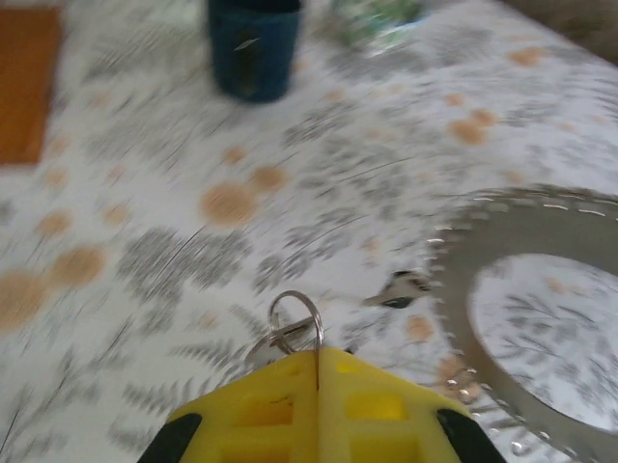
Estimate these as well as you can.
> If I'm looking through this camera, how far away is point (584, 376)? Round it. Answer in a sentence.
The distance from the camera to point (584, 376) is 25 cm.
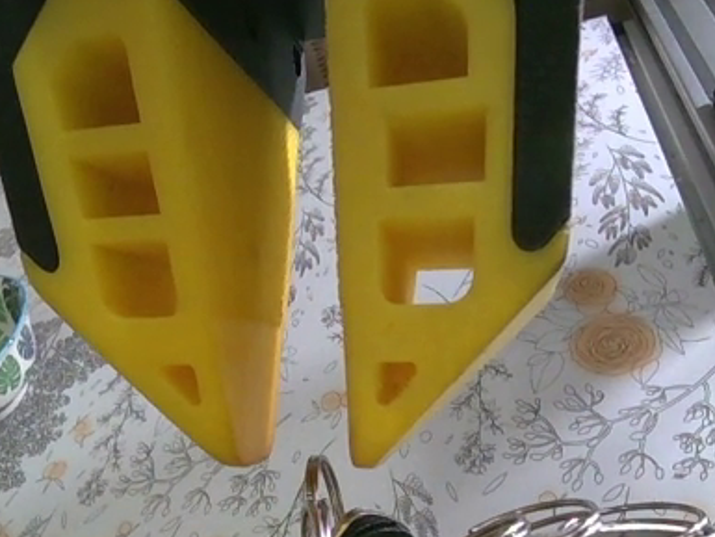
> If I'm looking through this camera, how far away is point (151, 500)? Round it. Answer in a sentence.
The distance from the camera to point (151, 500) is 35 cm.
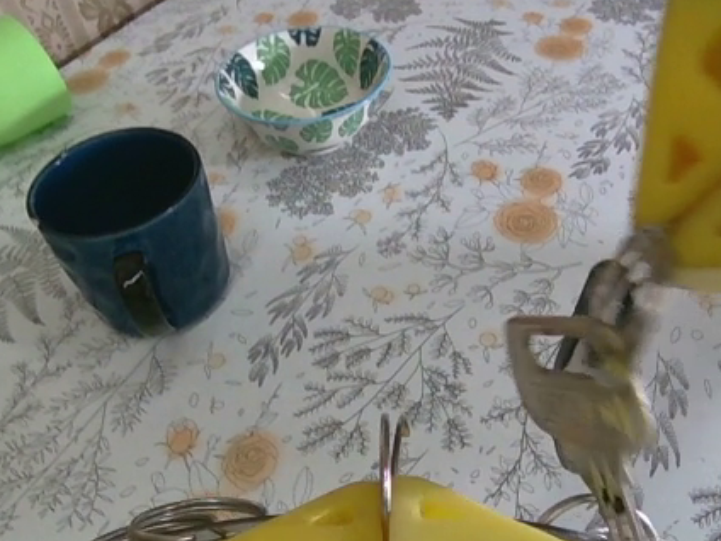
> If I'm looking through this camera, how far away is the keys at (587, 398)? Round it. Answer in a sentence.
The distance from the camera to the keys at (587, 398) is 10 cm.
